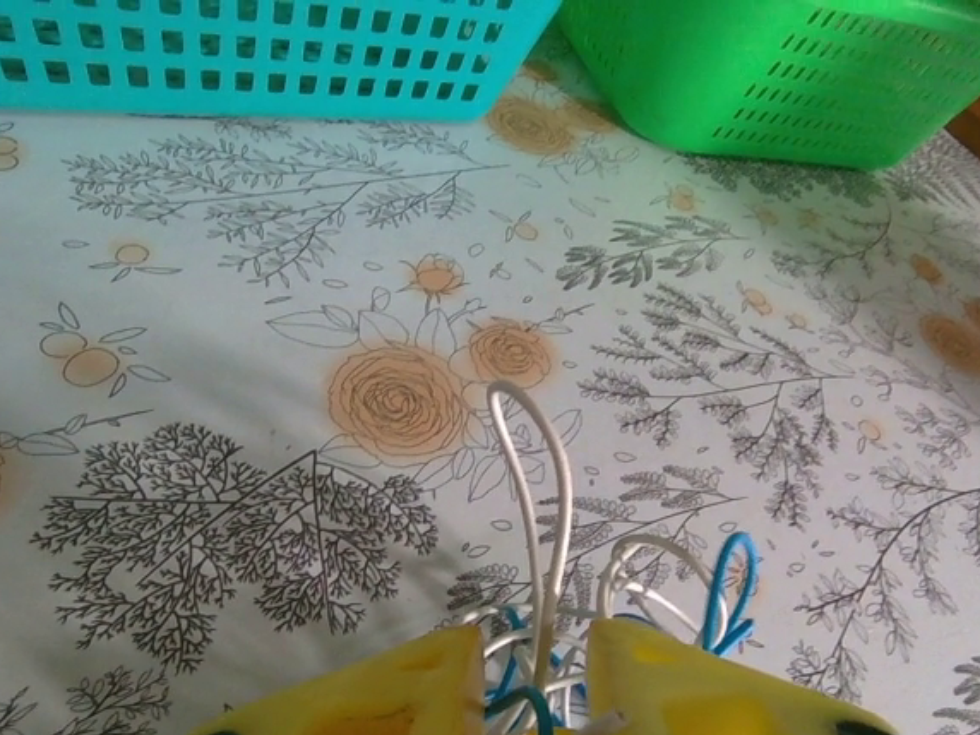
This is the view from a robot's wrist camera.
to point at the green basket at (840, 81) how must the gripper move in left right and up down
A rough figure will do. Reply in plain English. Just 14 centimeters to the right and 8 centimeters up.
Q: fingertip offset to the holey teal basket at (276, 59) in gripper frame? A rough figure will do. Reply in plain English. Travel 9 centimeters to the left, 8 centimeters up and 18 centimeters forward.
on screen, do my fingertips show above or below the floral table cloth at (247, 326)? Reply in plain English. The fingertips appear below the floral table cloth at (247, 326) in the picture.
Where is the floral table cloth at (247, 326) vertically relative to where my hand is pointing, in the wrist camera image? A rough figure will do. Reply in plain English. About 1 centimeter up.
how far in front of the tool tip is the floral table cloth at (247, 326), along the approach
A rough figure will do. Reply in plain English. Close to 11 centimeters.
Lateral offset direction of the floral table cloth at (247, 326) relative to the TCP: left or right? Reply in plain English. Left, I think.
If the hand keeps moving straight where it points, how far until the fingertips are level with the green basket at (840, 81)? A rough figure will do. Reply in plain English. Roughly 26 centimeters.
